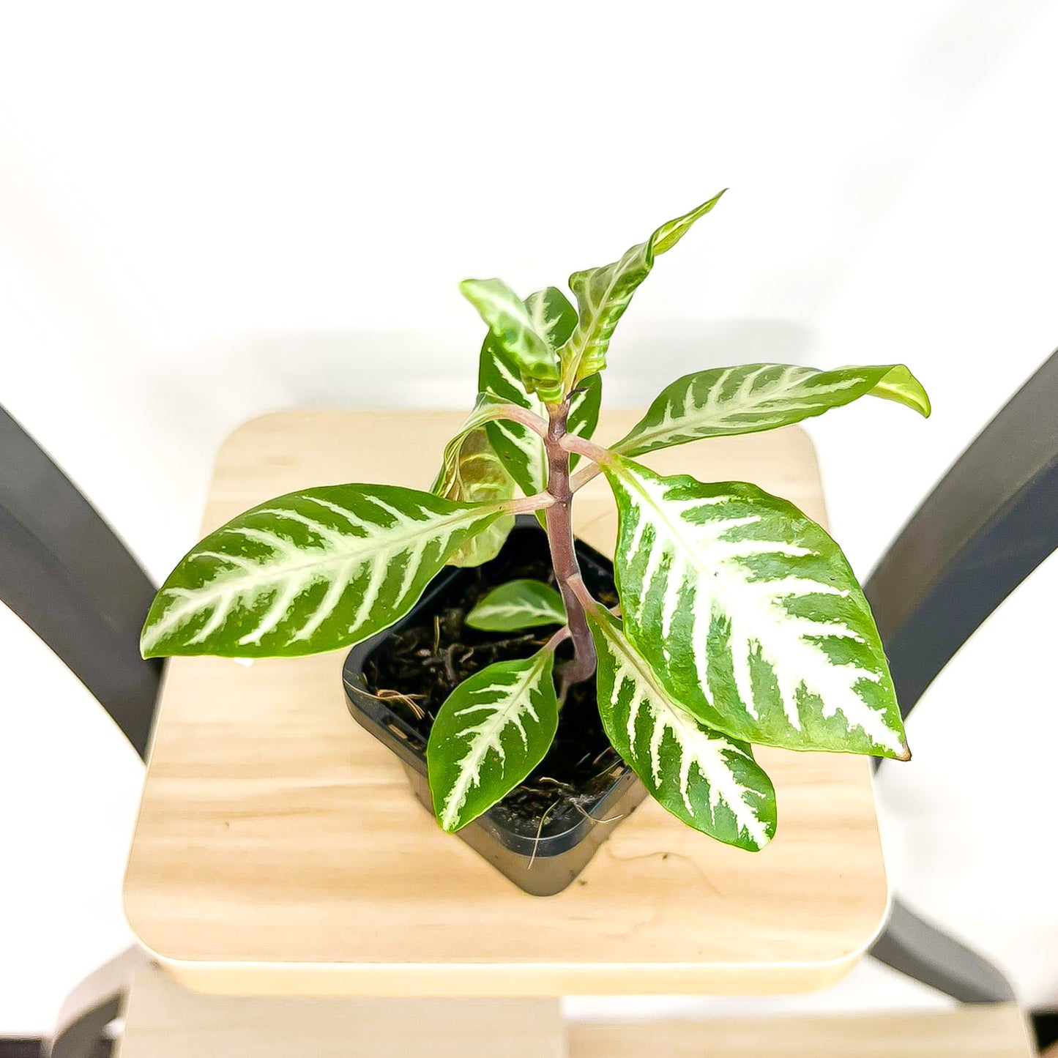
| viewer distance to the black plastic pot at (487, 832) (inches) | 17.2 |
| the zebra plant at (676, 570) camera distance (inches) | 13.0 |
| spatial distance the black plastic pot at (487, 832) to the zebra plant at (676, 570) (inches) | 5.8 |
